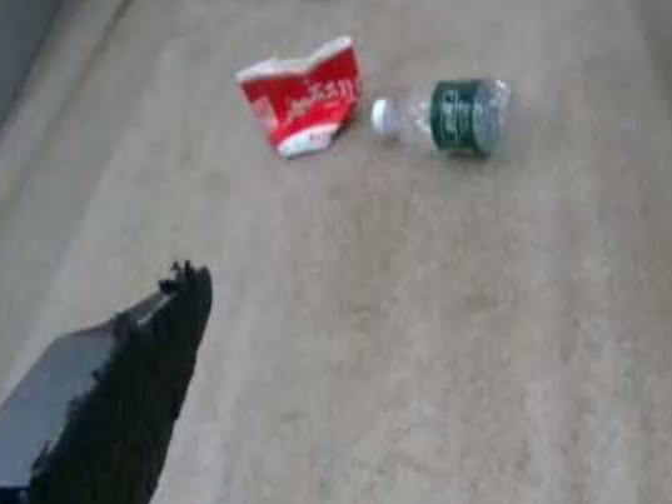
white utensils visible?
no
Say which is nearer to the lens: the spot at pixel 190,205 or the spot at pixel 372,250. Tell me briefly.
The spot at pixel 372,250 is nearer the lens.
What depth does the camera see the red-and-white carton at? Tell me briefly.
It's roughly 0.793 meters from the lens.
